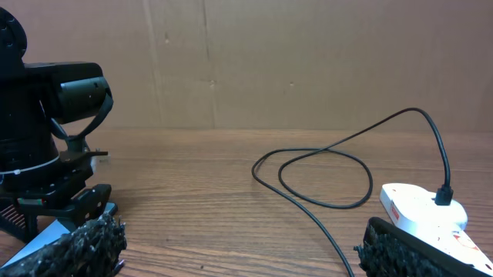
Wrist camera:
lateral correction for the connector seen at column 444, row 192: right
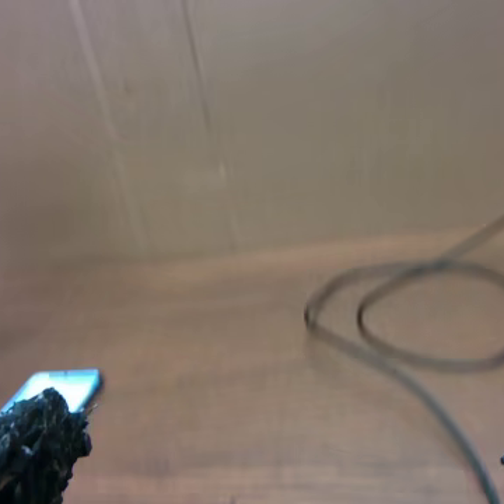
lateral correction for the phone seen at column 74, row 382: left
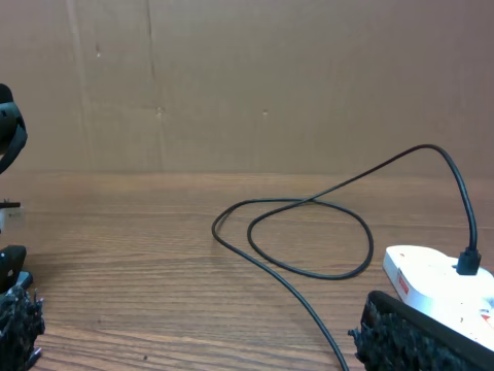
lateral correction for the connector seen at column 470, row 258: right
